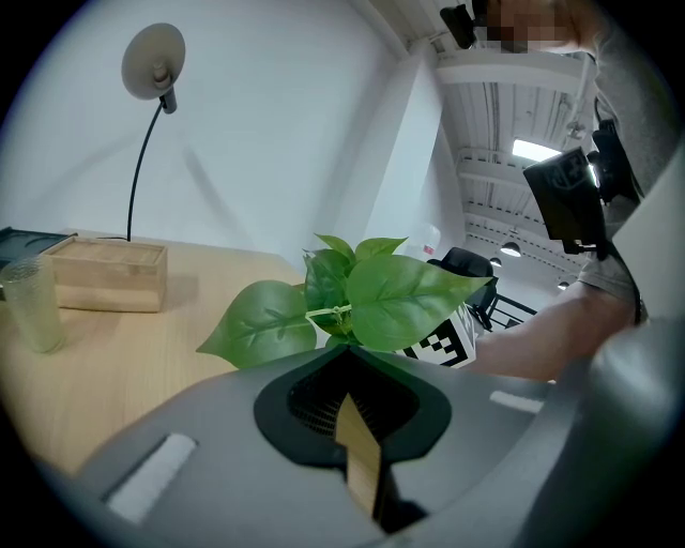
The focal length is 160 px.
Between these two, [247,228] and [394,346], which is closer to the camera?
[394,346]

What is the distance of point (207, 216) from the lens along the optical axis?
49.9cm

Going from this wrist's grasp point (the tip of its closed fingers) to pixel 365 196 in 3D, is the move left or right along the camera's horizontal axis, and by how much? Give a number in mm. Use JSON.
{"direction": "right", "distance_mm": 105}

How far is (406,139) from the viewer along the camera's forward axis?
794 mm

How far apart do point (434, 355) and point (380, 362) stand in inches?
3.41

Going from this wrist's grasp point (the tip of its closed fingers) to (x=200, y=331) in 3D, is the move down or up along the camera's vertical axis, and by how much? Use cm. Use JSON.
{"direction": "down", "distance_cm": 3.7}

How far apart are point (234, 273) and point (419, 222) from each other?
2.020 m

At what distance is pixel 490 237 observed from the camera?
168.10 inches

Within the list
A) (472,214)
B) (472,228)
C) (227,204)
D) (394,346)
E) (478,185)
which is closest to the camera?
(394,346)

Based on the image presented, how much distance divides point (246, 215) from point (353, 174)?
2.151 feet

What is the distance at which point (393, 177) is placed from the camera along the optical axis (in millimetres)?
837

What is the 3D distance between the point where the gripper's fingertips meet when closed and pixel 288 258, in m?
0.796

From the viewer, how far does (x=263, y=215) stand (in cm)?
66.5

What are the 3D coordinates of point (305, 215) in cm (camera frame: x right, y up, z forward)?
(-20.9, 29.2, 81.6)

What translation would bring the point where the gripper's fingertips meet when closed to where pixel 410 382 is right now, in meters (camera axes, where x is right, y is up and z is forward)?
(0.022, 0.003, -0.048)

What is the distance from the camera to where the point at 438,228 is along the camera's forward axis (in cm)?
250.4

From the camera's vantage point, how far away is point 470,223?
179.35 inches

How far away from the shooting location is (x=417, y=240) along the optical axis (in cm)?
139.7

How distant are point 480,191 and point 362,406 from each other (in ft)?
15.087

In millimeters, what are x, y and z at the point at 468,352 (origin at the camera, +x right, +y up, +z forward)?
(115, -77, 120)

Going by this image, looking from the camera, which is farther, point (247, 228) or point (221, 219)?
point (247, 228)

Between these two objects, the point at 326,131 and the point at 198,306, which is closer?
the point at 198,306

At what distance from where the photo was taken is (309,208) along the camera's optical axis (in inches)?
32.21

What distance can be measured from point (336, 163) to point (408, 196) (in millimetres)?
534

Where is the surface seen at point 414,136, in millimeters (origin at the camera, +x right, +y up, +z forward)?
(458, 887, 835)

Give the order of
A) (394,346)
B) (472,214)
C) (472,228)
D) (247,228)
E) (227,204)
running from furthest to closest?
(472,228)
(472,214)
(247,228)
(227,204)
(394,346)

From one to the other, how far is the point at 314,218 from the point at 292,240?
170mm
